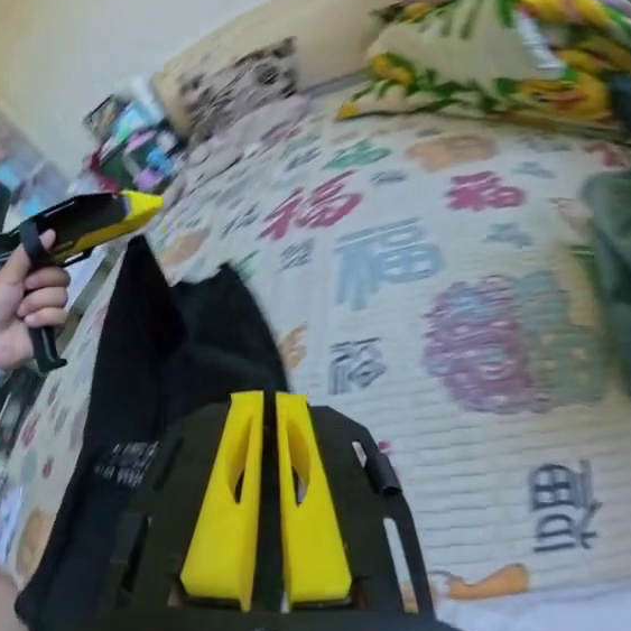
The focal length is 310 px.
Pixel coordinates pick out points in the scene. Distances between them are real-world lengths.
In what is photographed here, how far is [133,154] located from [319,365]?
1690 mm

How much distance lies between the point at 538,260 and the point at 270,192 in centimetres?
54.3

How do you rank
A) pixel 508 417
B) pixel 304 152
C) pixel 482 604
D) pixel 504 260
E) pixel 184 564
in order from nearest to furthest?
1. pixel 184 564
2. pixel 482 604
3. pixel 508 417
4. pixel 504 260
5. pixel 304 152

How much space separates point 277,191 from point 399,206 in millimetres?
321

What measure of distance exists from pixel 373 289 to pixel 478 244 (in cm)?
12.8

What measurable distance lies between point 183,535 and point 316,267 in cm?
37.9

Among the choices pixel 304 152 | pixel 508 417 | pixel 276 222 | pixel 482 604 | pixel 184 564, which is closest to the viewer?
pixel 184 564

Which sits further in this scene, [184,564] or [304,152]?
[304,152]

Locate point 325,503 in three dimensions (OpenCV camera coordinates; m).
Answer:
(0.003, 0.045, 0.067)

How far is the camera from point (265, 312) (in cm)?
39.9

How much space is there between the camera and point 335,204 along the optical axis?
50.7 cm

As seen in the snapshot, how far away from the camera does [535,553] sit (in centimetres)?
13.5

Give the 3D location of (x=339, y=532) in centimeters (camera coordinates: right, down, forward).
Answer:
(0.7, 4.8, 5.9)

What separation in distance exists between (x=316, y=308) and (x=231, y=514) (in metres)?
0.31

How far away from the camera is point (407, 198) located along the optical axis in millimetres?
440

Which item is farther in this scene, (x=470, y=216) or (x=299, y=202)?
(x=299, y=202)

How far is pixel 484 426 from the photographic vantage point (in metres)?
0.21

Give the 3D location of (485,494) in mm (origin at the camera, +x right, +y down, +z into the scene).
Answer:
(121, 112, 174)

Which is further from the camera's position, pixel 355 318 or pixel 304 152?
pixel 304 152

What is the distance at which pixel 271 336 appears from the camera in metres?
0.36

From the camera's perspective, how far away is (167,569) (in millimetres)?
45

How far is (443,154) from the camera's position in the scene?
502 mm

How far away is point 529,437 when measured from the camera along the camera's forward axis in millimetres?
187
